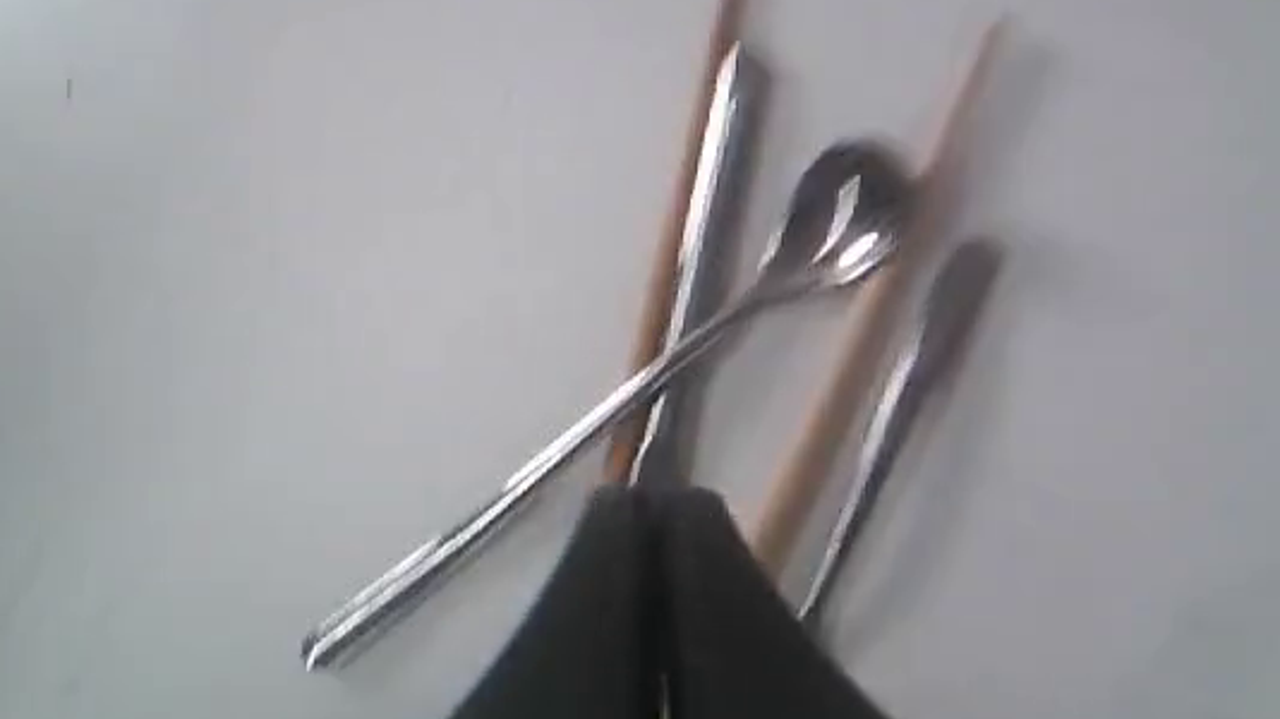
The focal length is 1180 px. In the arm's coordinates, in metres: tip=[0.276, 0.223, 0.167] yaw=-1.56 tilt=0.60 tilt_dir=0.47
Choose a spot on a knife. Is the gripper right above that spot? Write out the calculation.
Knife: at (703, 200)
Spot straight below the gripper: (822, 576)
Gap right in the image ≈ -0.027 m
Gap up in the image ≈ 0.089 m
Image right, in the arm's axes = (cos(yaw), sin(yaw)) = (cos(-1.56), sin(-1.56)) = (0.011, -1.000)
Image up, in the arm's axes = (-sin(yaw), cos(yaw)) = (1.000, 0.011)
Move = gap right * image right + gap up * image up = -0.027 * (0.011, -1.000) + 0.089 * (1.000, 0.011) = (0.089, 0.028) m
Target = tip + move = (0.276, 0.223) + (0.089, 0.028) = (0.365, 0.251) m
Distance to move = sqrt(0.089^2 + 0.028^2) = 0.093 m
Lined up (within 0.02 m)? 0.093 >= 0.02, so no
